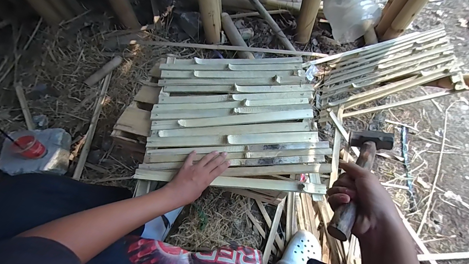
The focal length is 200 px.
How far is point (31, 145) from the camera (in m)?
0.72
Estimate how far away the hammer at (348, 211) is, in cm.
35.1
